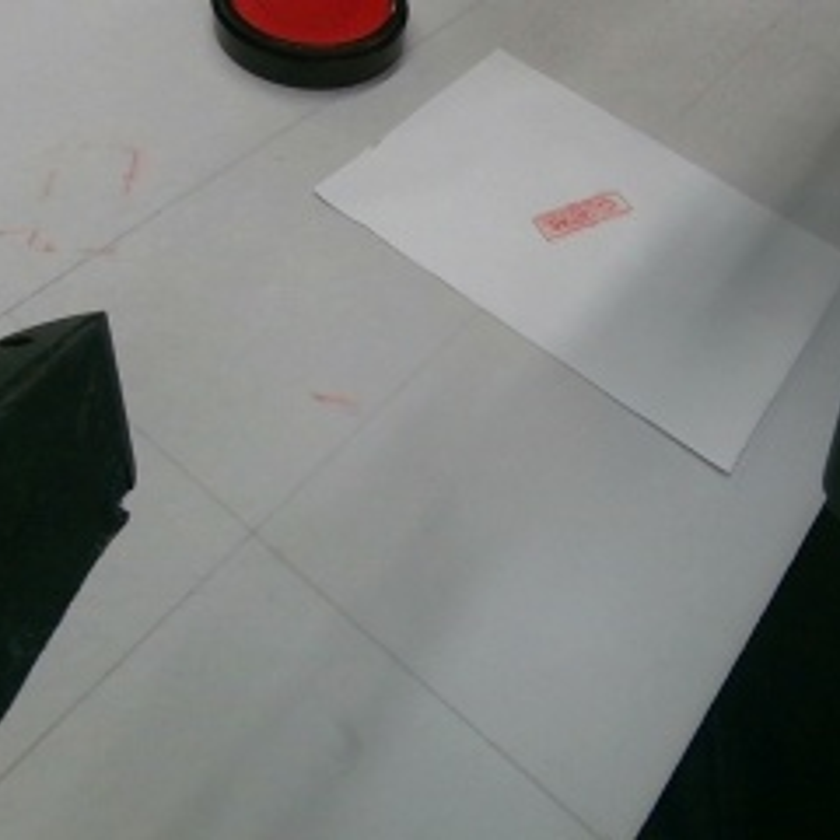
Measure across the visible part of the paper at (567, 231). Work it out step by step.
Real span: about 14.8 cm
Edges: (396, 129), (789, 365)
Span in pixels = sqrt((789 - 396)^2 + (365 - 129)^2) = 458 px
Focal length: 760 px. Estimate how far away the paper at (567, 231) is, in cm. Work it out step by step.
Depth = focal length * real span / span in pixels = 760 * 14.8 / 458 = 24.6 cm
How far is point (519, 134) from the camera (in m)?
0.263
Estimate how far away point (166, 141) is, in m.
0.240
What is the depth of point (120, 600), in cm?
16.9
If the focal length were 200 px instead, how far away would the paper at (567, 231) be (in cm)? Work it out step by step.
Depth = focal length * real span / span in pixels = 200 * 14.8 / 458 = 6.5 cm
